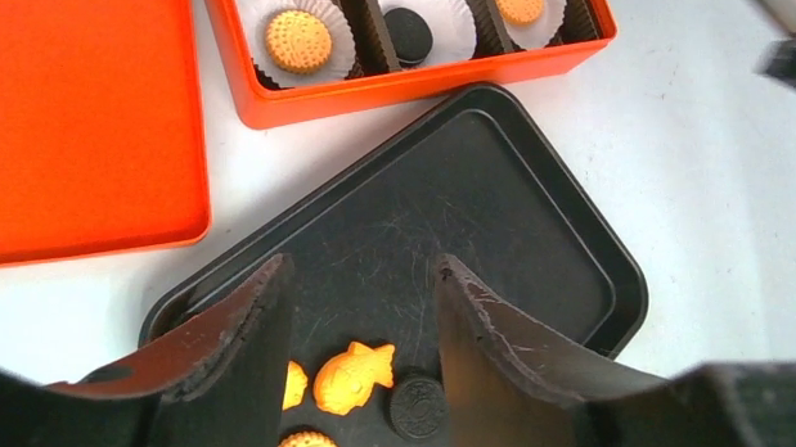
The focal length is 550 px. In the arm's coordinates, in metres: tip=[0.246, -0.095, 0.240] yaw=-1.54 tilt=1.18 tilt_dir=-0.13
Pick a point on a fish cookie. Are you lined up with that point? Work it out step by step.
Fish cookie: pixel (360, 369)
Spot straight below the gripper: (243, 318)
Gap right in the picture ≈ 0.076 m
Gap up in the picture ≈ -0.033 m
Picture right, in the arm's axes = (cos(yaw), sin(yaw)) = (cos(-1.54), sin(-1.54)) = (0.031, -1.000)
Picture up, in the arm's axes = (-sin(yaw), cos(yaw)) = (1.000, 0.031)
Move = gap right × picture right + gap up × picture up = 0.076 × (0.031, -1.000) + (-0.033) × (1.000, 0.031) = (-0.031, -0.077) m
Goal = tip + move = (0.246, -0.095) + (-0.031, -0.077) = (0.215, -0.172) m
Length of the move = √((-0.031)² + (-0.077)²) = 0.083 m
Lined up (within 0.02 m)? 0.083 ≥ 0.02, so no
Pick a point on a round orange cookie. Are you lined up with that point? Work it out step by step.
Round orange cookie: pixel (296, 35)
Spot straight below the gripper: (243, 318)
Gap right in the picture ≈ 0.025 m
Gap up in the picture ≈ 0.201 m
Picture right, in the arm's axes = (cos(yaw), sin(yaw)) = (cos(-1.54), sin(-1.54)) = (0.031, -1.000)
Picture up, in the arm's axes = (-sin(yaw), cos(yaw)) = (1.000, 0.031)
Move = gap right × picture right + gap up × picture up = 0.025 × (0.031, -1.000) + 0.201 × (1.000, 0.031) = (0.202, -0.019) m
Goal = tip + move = (0.246, -0.095) + (0.202, -0.019) = (0.448, -0.114) m
Length of the move = √(0.202² + (-0.019)²) = 0.203 m
Lined up (within 0.02 m)? 0.203 ≥ 0.02, so no
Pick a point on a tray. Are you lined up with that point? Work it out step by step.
Tray: pixel (467, 192)
Spot straight below the gripper: (243, 318)
Gap right in the picture ≈ 0.171 m
Gap up in the picture ≈ 0.102 m
Picture right, in the arm's axes = (cos(yaw), sin(yaw)) = (cos(-1.54), sin(-1.54)) = (0.031, -1.000)
Picture up, in the arm's axes = (-sin(yaw), cos(yaw)) = (1.000, 0.031)
Move = gap right × picture right + gap up × picture up = 0.171 × (0.031, -1.000) + 0.102 × (1.000, 0.031) = (0.107, -0.168) m
Goal = tip + move = (0.246, -0.095) + (0.107, -0.168) = (0.353, -0.263) m
Length of the move = √(0.107² + (-0.168)²) = 0.199 m
Lined up (within 0.02 m)? 0.199 ≥ 0.02, so no
